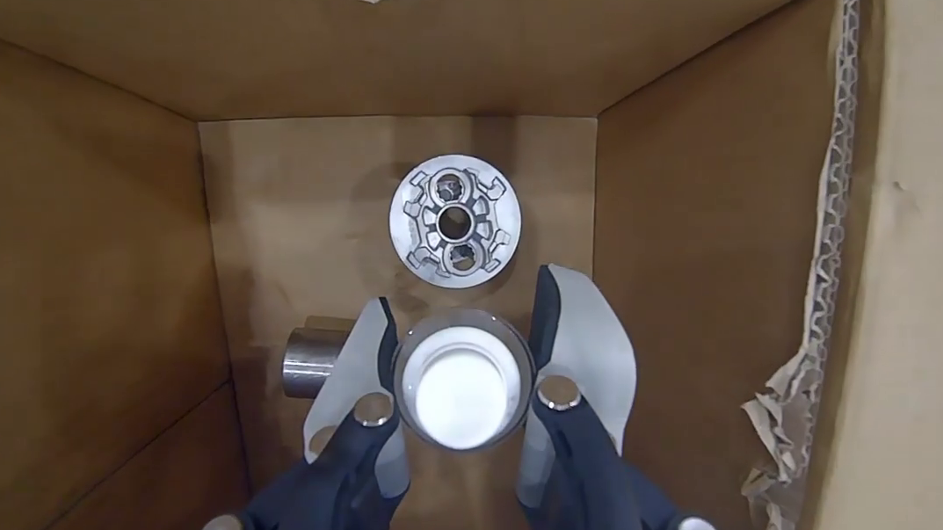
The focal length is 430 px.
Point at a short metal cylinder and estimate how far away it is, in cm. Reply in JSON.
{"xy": [307, 365], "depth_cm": 22.6}
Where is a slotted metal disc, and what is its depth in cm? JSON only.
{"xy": [455, 227], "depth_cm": 19.8}
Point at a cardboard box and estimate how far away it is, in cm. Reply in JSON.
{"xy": [938, 258], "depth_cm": 10.4}
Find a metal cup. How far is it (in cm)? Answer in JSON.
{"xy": [459, 389], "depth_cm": 10.2}
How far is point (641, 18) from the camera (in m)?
0.122
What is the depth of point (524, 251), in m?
0.251
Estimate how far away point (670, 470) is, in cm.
17.6
